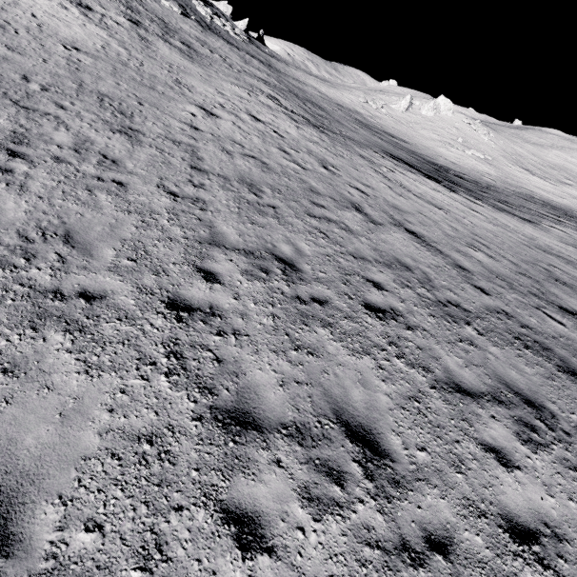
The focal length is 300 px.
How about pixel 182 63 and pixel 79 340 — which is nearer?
pixel 79 340

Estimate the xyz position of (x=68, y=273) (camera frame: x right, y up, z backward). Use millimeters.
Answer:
(-3629, 248, -5052)

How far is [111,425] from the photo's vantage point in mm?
3583

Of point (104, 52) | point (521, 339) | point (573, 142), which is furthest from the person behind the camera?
point (573, 142)

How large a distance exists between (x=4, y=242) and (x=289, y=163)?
1037 cm

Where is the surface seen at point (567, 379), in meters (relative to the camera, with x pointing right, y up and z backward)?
(6.48, -2.10, -7.03)

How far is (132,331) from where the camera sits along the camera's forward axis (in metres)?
4.60

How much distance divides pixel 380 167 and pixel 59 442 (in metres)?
19.2

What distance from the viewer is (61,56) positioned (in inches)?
535

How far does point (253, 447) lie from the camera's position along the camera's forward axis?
3844 mm

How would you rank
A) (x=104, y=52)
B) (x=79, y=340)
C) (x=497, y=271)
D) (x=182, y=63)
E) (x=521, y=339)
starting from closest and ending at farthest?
1. (x=79, y=340)
2. (x=521, y=339)
3. (x=497, y=271)
4. (x=104, y=52)
5. (x=182, y=63)

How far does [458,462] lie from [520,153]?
62932mm

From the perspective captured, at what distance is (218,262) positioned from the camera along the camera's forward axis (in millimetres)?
6461

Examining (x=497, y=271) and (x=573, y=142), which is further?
(x=573, y=142)

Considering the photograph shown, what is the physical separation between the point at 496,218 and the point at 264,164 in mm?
14897

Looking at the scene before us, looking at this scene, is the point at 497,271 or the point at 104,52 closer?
the point at 497,271

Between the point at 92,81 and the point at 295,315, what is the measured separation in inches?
552

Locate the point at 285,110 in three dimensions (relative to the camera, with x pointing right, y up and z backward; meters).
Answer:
(-0.23, 12.53, -21.30)

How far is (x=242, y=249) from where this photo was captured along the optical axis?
707 centimetres

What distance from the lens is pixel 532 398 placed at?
6135mm

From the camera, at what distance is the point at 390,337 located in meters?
6.28

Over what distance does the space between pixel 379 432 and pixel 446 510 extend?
1.15 m

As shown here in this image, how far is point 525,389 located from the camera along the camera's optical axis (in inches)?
247
